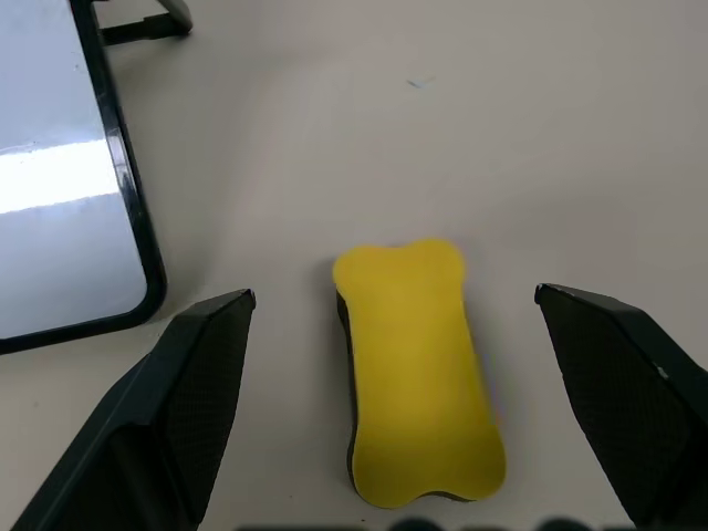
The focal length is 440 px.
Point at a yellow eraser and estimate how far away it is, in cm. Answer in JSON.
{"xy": [426, 437], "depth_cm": 10.5}
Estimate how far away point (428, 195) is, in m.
0.146
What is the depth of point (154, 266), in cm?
11.1
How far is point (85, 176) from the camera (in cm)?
10.9
